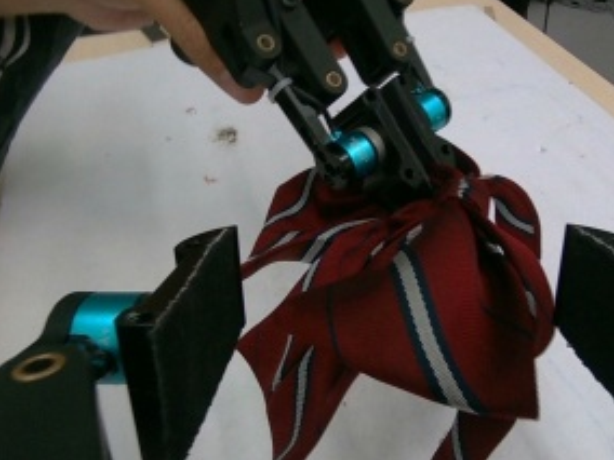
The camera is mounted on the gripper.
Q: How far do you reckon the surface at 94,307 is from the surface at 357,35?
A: ~0.130 m
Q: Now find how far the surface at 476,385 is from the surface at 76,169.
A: ~0.362 m
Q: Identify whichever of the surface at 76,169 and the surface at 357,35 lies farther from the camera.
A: the surface at 76,169
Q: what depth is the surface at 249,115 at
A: ~0.419 m
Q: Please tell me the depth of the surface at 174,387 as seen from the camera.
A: ~0.069 m
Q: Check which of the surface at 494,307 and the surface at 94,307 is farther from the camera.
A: the surface at 494,307
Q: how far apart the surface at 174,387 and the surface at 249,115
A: ~0.372 m
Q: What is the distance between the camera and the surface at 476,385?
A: ~0.097 m
